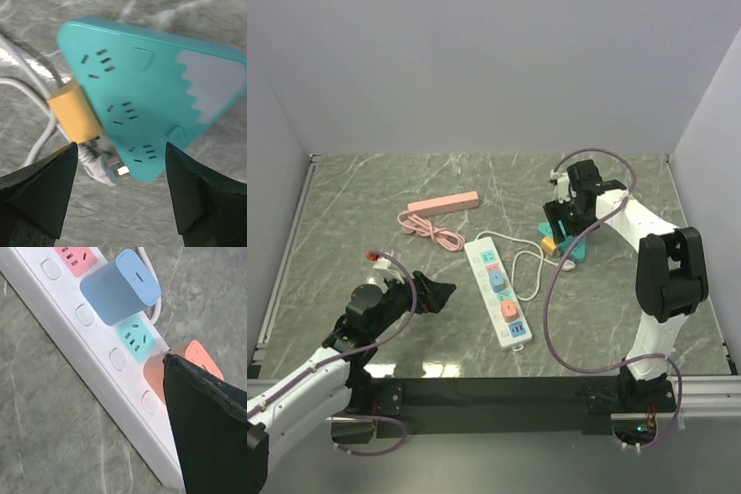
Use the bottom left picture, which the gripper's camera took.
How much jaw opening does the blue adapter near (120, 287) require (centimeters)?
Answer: 4.9 centimeters
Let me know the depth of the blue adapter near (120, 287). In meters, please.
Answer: 0.260 meters
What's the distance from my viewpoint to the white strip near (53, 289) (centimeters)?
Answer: 26.8 centimeters
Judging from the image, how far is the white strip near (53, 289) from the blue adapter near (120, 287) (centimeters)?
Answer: 4.7 centimeters
